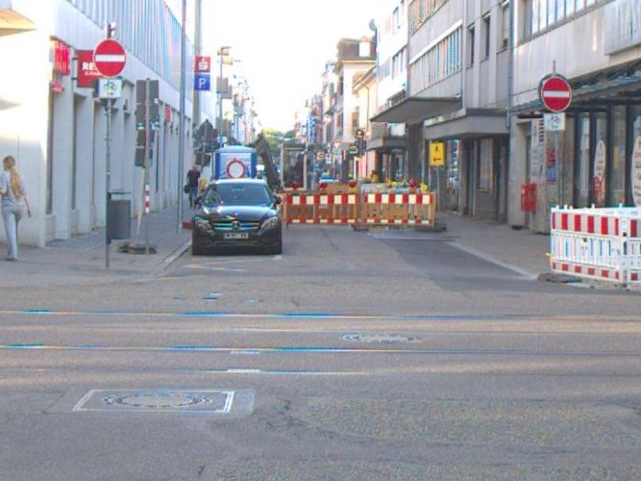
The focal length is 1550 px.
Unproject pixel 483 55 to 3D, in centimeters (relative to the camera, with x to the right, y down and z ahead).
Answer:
(564, -610, 5325)

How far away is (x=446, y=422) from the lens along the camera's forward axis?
10150 millimetres

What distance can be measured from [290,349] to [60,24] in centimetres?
1792

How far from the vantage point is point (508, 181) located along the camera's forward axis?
48.3 metres

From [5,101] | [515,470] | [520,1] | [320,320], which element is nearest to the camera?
[515,470]

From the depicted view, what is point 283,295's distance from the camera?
20.9 m

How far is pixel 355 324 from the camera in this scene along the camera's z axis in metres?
16.6

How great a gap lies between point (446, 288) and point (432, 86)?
159 ft

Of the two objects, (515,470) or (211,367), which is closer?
(515,470)

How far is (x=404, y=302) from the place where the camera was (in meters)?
20.0

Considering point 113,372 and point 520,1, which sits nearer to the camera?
point 113,372

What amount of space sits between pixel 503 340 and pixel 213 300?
19.0ft

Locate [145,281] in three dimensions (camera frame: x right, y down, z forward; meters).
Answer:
(-2.70, 0.59, 24.14)

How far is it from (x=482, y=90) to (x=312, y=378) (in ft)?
136

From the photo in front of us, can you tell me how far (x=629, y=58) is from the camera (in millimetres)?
30539

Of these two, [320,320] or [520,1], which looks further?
[520,1]

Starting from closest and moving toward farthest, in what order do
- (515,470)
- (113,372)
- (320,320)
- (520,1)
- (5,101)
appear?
(515,470) < (113,372) < (320,320) < (5,101) < (520,1)

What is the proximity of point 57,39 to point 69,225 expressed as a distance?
4.35 metres

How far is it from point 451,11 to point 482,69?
35.7 feet

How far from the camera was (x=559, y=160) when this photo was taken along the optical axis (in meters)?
39.8

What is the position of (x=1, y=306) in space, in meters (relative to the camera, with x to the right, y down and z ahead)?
(-3.83, 0.74, 18.90)

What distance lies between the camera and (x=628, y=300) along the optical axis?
2088 cm

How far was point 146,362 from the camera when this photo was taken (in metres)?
13.1
